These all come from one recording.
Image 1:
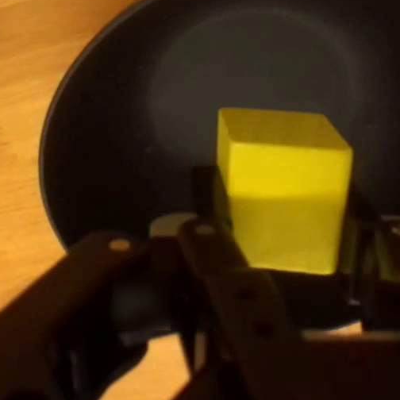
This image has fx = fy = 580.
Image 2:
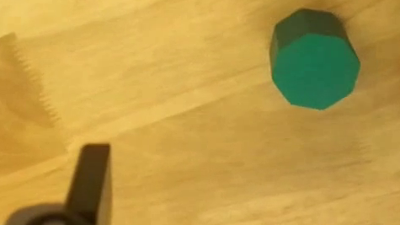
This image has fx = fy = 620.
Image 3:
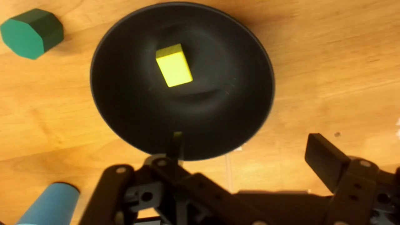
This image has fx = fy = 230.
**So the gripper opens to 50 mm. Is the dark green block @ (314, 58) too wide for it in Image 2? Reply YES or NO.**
NO.

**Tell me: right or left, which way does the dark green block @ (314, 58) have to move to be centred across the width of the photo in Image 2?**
Left.

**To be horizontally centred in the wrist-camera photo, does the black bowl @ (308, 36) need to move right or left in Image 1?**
Left.

